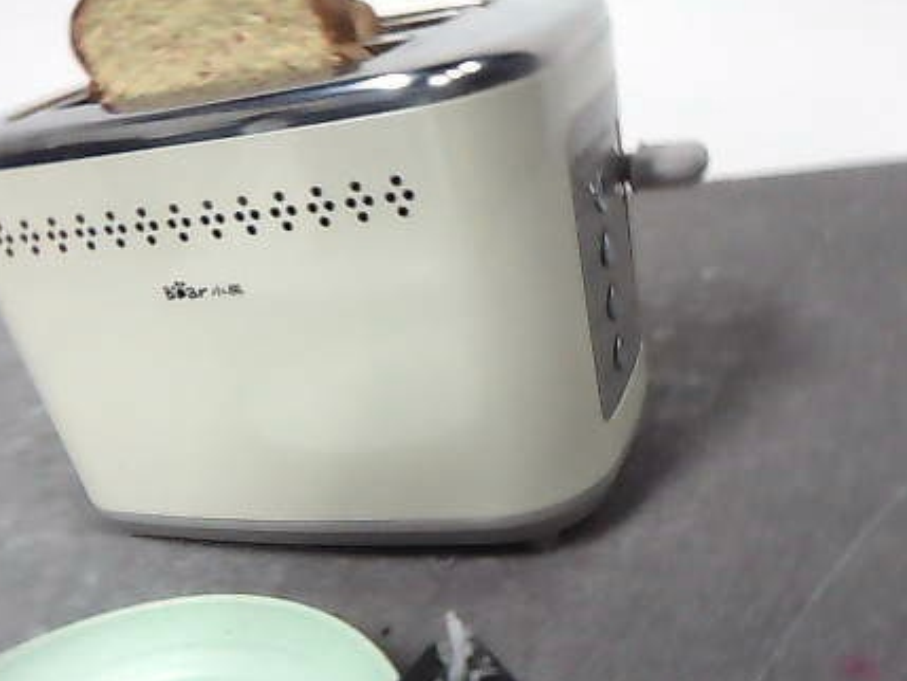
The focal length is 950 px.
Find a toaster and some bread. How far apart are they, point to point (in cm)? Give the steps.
Toaster: pixel (316, 311), depth ≈ 32.4 cm
Bread: pixel (155, 41), depth ≈ 33.1 cm
Difference across the image ≈ 11.0 cm
Depth difference = 33.1 - 32.4 = 0.7 cm
Total distance = √(difference across the image² + depth difference²) = √(11.0² + 0.7²) = 11.0 cm
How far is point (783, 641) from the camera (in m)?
0.305
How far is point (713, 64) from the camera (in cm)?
67.8
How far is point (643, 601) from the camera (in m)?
0.335
